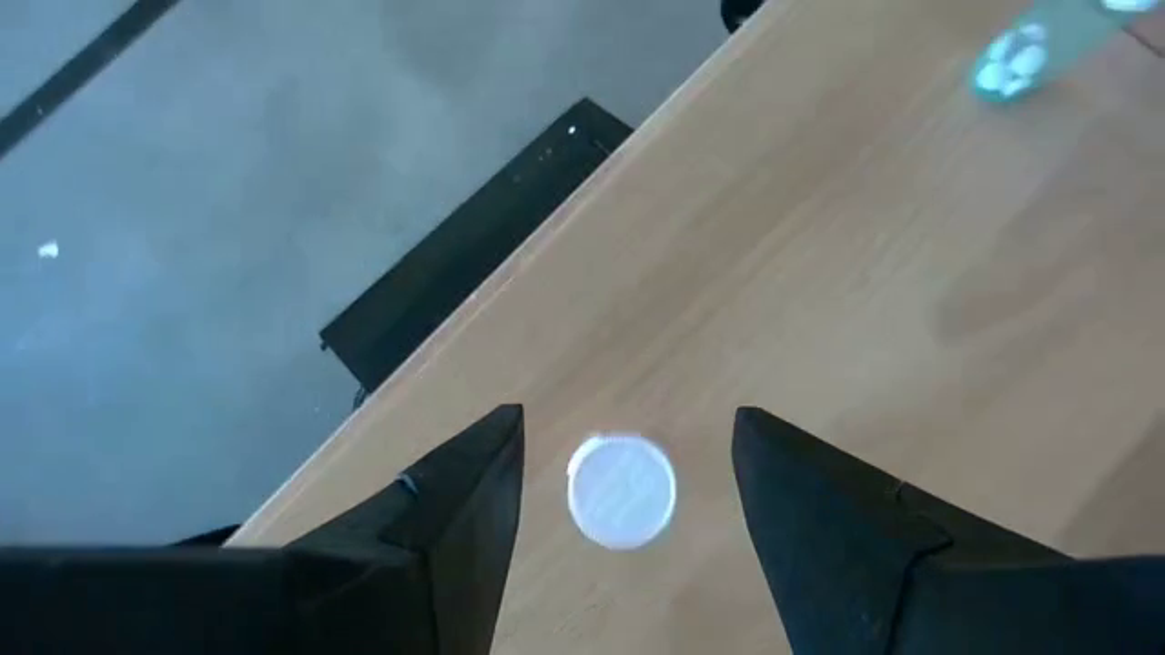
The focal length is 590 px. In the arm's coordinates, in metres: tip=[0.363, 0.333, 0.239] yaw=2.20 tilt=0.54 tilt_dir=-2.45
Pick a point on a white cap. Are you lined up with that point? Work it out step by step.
White cap: at (621, 473)
Going straight down, the gripper lands at: (634, 437)
Gap right in the image ≈ -0.003 m
Gap up in the image ≈ -0.008 m
Image right, in the arm's axes = (cos(yaw), sin(yaw)) = (cos(2.20), sin(2.20)) = (-0.589, 0.808)
Image up, in the arm's axes = (-sin(yaw), cos(yaw)) = (-0.808, -0.589)
Move = gap right × image right + gap up × image up = -0.003 × (-0.589, 0.808) + (-0.008) × (-0.808, -0.589) = (0.008, 0.002) m
New position = tip + move = (0.363, 0.333) + (0.008, 0.002) = (0.371, 0.335) m
Distance to move = √(0.008² + 0.002²) = 0.008 m
Lined up (within 0.02 m)? 0.008 < 0.02, so yes
